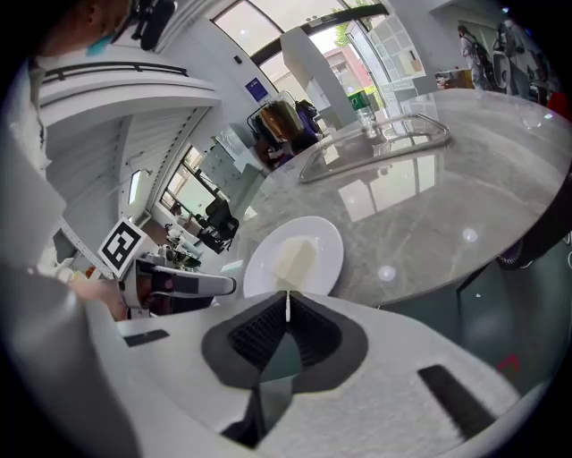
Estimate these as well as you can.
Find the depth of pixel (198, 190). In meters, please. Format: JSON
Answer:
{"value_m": 3.956}
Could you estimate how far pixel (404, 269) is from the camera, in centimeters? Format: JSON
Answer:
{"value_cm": 9.5}
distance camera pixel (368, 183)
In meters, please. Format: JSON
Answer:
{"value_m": 0.194}
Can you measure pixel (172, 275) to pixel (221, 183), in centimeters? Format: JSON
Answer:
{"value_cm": 356.3}
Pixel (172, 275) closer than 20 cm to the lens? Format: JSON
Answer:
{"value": true}
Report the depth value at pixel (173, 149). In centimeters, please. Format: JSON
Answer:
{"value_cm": 287.3}
